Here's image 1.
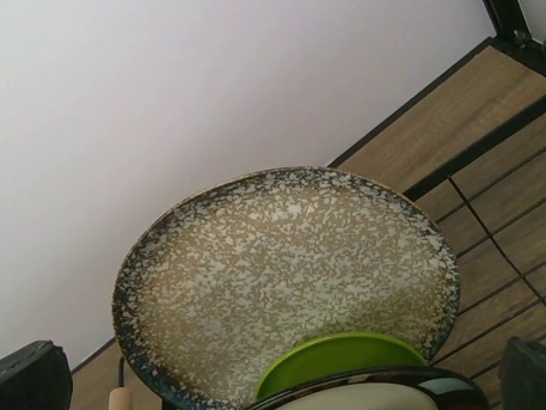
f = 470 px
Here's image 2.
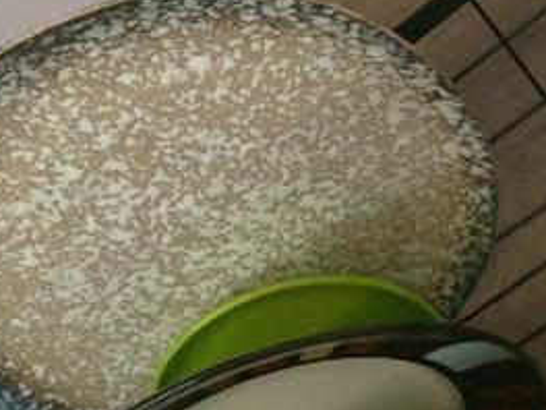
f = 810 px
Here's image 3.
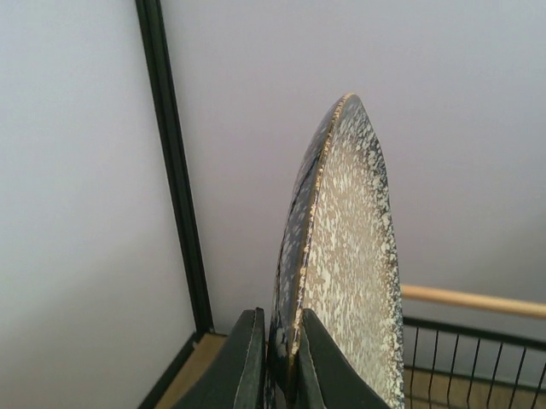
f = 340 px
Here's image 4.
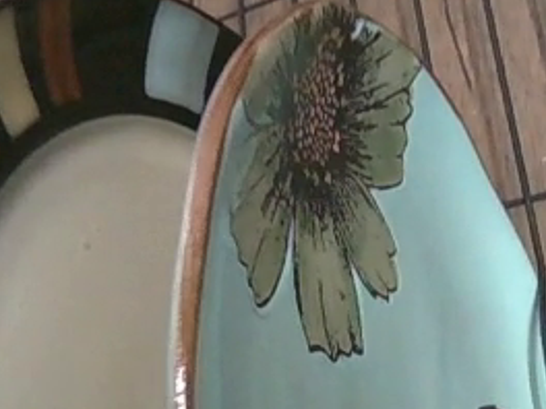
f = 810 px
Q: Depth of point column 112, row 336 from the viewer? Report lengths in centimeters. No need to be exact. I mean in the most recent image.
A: Roughly 19 centimetres.
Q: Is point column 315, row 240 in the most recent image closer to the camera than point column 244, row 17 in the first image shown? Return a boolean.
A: True
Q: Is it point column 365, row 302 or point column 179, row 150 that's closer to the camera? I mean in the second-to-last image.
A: Point column 365, row 302.
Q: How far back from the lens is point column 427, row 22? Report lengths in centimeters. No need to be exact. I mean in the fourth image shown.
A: Roughly 33 centimetres.
